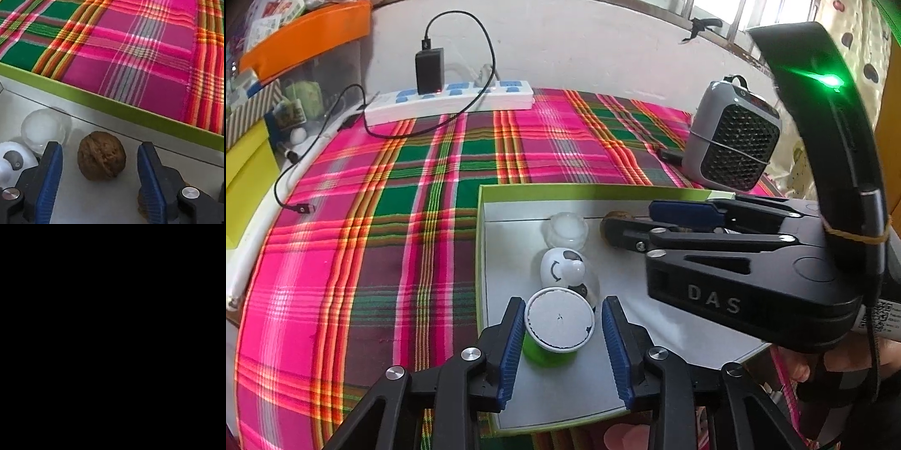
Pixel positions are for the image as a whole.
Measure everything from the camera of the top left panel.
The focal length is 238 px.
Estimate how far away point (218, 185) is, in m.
0.128
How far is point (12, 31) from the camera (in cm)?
23.1
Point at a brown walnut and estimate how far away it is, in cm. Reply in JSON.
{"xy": [101, 161], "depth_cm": 12.5}
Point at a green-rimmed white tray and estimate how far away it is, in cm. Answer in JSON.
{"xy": [161, 121], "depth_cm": 12.6}
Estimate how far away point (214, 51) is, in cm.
20.0
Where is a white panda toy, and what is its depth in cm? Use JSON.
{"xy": [5, 168], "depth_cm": 12.3}
